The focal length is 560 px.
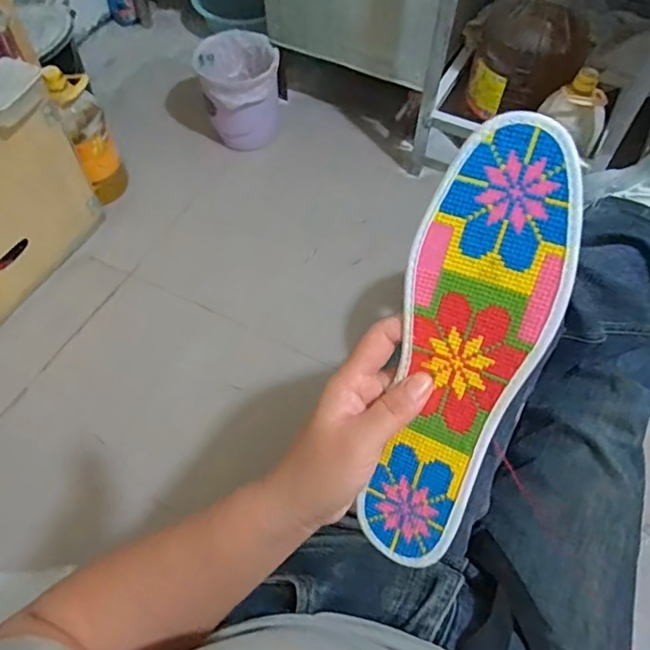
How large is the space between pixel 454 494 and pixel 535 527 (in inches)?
11.02

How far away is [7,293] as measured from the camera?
1.262 m

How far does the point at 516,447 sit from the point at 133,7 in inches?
75.30

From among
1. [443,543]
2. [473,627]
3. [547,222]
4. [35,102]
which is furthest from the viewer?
[35,102]

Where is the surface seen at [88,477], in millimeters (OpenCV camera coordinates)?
(-466, 300, 1114)

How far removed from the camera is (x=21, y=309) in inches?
51.23

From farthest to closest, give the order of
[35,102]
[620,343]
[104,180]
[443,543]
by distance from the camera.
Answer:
[104,180] > [35,102] > [620,343] > [443,543]

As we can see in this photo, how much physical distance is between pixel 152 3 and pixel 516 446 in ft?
6.434

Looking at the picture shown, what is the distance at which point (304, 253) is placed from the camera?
4.494ft

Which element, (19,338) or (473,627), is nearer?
(473,627)

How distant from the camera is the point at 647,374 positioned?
27.11 inches

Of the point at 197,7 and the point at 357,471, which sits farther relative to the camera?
the point at 197,7

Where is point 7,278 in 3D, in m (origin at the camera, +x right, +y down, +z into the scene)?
(-0.702, -0.103, 1.248)

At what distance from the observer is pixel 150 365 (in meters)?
1.216

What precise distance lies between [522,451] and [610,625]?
6.90 inches

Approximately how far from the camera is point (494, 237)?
0.938 feet

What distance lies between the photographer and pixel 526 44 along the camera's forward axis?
125.1 cm

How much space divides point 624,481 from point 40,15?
1.817 meters

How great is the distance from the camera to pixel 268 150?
5.091 feet

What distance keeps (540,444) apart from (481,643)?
26.3 centimetres

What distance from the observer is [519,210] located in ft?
0.917

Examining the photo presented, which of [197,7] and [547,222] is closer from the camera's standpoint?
[547,222]

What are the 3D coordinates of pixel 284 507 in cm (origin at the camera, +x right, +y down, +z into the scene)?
(-2.2, 10.0, 31.1)
